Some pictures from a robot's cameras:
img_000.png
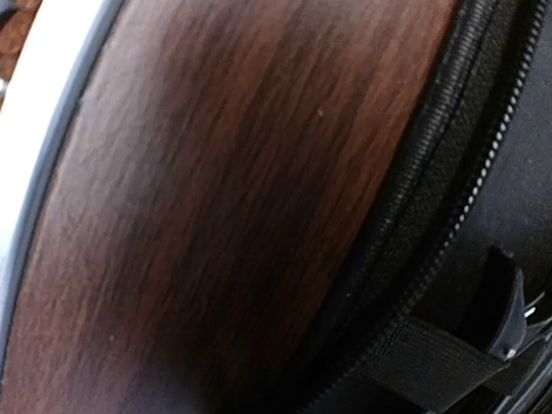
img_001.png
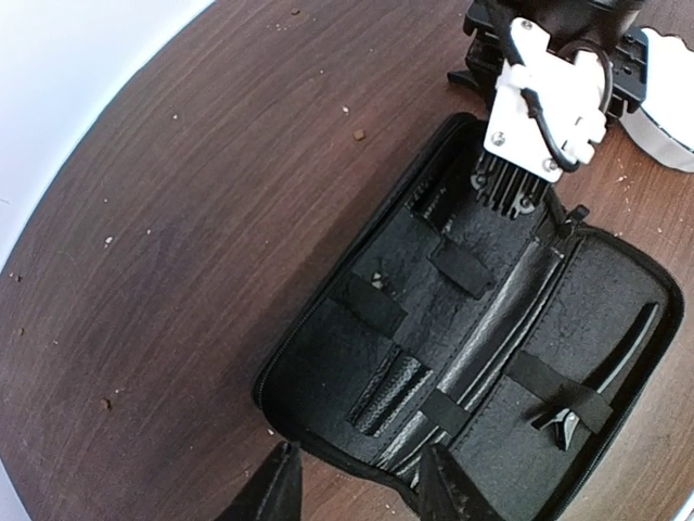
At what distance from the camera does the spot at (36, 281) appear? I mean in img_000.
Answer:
3 inches.
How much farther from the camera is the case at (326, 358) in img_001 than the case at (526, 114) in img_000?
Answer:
5 inches.
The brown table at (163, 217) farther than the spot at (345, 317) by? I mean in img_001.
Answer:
4 inches.
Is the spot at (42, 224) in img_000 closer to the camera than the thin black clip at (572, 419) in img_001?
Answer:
Yes.
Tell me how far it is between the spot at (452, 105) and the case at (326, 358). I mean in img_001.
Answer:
8 inches.
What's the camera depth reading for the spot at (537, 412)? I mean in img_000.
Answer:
5 inches.
